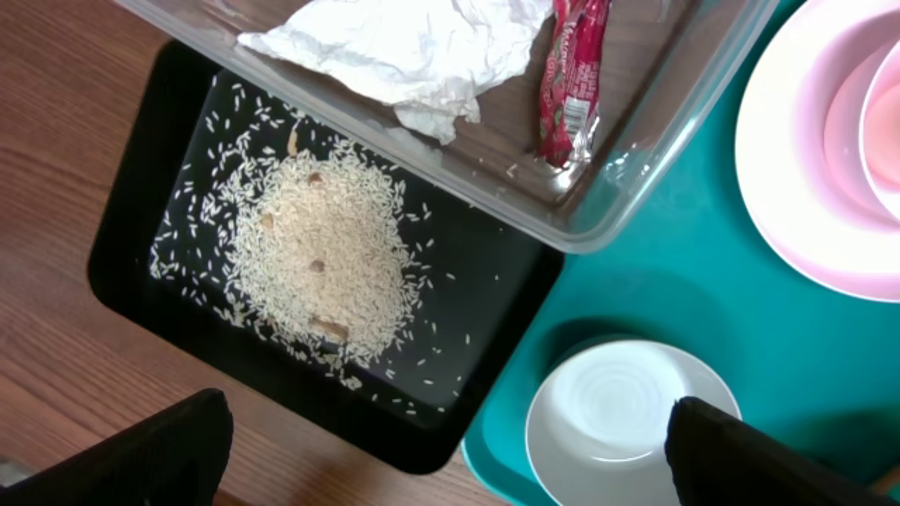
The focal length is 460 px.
Prompt: Is my hand nearer to the red snack wrapper or to the teal tray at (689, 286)? Return JSON.
Response: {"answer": "red snack wrapper"}

Prompt: Sideways adjustment for the white bowl at (608, 395), in cm? Return JSON. Positive means left.
Response: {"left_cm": -10.3}

Prompt: What advance is still needed to bring the fingertips level with the white bowl at (608, 395), in cm? Return JSON.
Response: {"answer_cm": 16.0}

